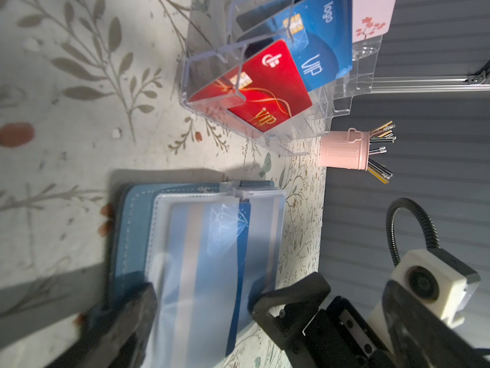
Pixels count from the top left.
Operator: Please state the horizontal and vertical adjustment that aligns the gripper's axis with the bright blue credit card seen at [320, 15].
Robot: Right: 2.7 cm, up: 9.8 cm
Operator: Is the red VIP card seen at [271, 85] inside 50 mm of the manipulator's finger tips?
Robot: Nope
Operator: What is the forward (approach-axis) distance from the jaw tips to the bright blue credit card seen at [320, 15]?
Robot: Roughly 6.8 cm
